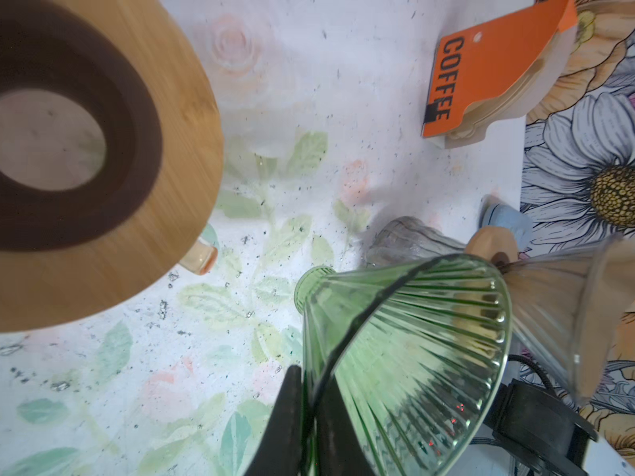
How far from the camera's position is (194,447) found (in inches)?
8.18

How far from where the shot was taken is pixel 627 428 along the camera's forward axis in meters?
0.553

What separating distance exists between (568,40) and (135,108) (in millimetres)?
390

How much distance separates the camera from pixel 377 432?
4.75 inches

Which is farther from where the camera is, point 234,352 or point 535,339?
point 234,352

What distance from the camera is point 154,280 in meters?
0.087

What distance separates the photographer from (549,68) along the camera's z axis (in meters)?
0.271

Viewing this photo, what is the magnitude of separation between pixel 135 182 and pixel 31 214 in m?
0.025

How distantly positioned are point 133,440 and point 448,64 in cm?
43.6

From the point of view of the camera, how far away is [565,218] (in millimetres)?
554

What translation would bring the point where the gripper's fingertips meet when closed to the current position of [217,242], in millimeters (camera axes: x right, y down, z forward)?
(-71, -45, 101)

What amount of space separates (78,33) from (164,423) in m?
0.219

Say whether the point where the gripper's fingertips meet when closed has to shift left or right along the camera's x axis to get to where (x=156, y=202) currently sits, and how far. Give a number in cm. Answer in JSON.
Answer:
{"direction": "left", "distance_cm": 4.8}

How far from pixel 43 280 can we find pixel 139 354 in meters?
0.131

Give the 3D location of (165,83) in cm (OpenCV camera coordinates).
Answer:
(-4.8, -4.5, 8.1)

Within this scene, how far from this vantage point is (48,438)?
0.506 feet

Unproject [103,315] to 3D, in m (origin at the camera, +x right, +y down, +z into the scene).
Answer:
(-0.131, 0.044, 0.162)

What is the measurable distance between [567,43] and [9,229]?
426 mm

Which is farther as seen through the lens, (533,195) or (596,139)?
(533,195)

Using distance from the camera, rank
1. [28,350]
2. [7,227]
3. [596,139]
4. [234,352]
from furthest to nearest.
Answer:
[596,139]
[234,352]
[28,350]
[7,227]

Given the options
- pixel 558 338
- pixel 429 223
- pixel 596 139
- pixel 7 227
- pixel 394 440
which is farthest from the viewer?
pixel 596 139

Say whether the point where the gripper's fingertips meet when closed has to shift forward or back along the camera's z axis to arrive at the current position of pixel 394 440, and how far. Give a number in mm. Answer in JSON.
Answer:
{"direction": "forward", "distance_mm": 24}

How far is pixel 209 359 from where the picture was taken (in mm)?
205

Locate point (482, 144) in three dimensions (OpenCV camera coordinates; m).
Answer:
(0.258, -0.137, 0.421)

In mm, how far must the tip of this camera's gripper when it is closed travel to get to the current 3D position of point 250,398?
167

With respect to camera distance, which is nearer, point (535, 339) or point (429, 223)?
point (535, 339)

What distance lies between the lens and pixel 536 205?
1.926 ft
